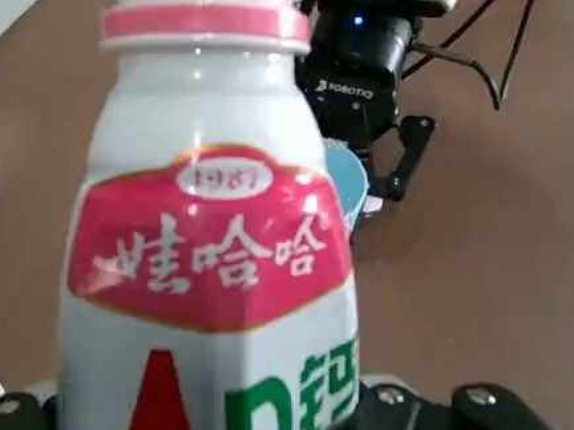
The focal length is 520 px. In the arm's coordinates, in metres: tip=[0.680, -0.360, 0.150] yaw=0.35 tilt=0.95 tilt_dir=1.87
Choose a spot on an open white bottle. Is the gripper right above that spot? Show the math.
Open white bottle: at (211, 247)
Going straight down, the gripper lands at: (239, 342)
Offset right in the image ≈ -0.004 m
Offset up in the image ≈ -0.029 m, after correcting for the viewing angle (in raw pixels, the point is above the landing spot)
Image right, in the arm's axes = (cos(yaw), sin(yaw)) = (cos(0.35), sin(0.35)) = (0.939, 0.343)
Image up, in the arm's axes = (-sin(yaw), cos(yaw)) = (-0.343, 0.939)
Move = offset right × image right + offset up × image up = -0.004 × (0.939, 0.343) + (-0.029) × (-0.343, 0.939) = (0.006, -0.029) m
Target = tip + move = (0.680, -0.360) + (0.006, -0.029) = (0.686, -0.389) m
Length of the move = √(0.006² + (-0.029)²) = 0.030 m
Lined up (within 0.02 m)? 0.030 ≥ 0.02, so no
